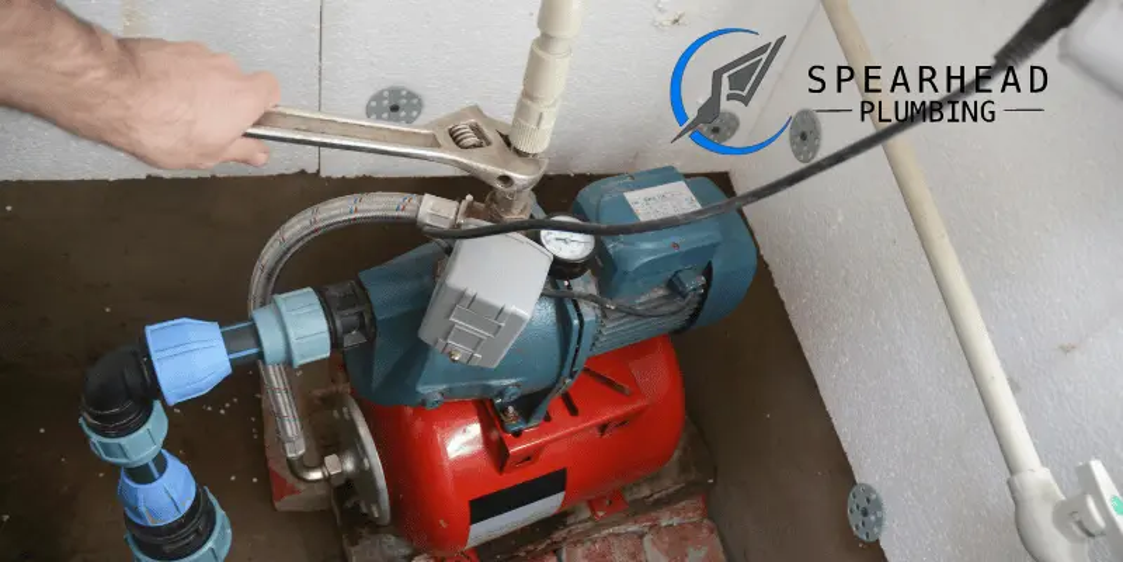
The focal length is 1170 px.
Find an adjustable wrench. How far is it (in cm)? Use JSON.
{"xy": [414, 142], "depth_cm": 90.1}
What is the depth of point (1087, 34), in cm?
83.3
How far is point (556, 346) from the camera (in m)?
1.106
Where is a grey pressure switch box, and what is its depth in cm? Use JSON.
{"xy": [484, 298], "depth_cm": 93.0}
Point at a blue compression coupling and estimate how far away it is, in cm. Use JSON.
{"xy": [187, 357], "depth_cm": 91.3}
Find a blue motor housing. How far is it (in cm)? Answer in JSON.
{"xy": [562, 319], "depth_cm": 110.1}
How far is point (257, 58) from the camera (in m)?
1.140
